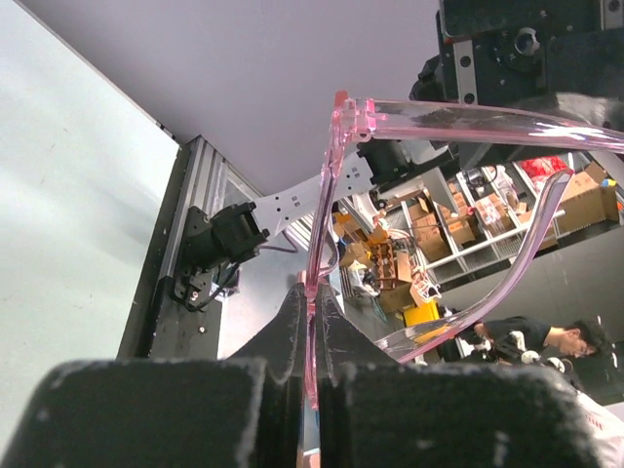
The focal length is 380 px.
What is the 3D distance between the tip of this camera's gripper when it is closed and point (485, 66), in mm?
169

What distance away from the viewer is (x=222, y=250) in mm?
617

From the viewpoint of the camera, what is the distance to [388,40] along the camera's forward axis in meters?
0.71

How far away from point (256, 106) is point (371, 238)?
3.27 metres

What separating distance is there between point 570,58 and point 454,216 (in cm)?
437.2

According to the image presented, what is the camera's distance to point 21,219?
17.32 inches

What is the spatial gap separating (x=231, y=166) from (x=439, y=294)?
3.84 m

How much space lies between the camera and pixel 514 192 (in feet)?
13.45

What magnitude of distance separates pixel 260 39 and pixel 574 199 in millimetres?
4003

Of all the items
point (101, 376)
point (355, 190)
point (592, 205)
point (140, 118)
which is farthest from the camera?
point (592, 205)

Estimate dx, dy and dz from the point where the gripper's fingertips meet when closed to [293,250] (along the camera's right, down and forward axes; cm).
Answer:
(-5.4, 1.7, 84.9)

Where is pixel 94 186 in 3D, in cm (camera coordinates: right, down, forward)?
(-32.1, -7.3, 54.7)

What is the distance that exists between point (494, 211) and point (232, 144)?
3.90 m

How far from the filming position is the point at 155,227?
0.62 m

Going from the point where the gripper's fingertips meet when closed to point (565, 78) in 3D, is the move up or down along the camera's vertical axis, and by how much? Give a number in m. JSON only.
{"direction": "up", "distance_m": 0.104}

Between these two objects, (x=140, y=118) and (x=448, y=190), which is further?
(x=448, y=190)

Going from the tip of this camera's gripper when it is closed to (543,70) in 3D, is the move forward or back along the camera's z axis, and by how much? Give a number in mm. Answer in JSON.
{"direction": "forward", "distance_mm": 62}

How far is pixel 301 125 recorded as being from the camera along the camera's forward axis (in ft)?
2.74

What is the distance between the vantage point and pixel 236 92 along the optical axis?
0.77m

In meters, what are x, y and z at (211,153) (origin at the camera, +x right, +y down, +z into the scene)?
(-0.233, -0.186, 0.850)

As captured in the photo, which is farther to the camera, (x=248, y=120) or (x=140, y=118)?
(x=248, y=120)

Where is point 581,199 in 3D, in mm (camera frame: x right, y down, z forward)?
(2601, -367, 3685)

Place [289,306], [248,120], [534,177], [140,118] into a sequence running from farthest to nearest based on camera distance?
[534,177], [248,120], [140,118], [289,306]

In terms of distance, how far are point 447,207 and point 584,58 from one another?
1075mm

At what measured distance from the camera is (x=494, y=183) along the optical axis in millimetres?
4210

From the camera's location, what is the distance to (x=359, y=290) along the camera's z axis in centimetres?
340.4

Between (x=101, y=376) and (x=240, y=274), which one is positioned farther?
(x=240, y=274)
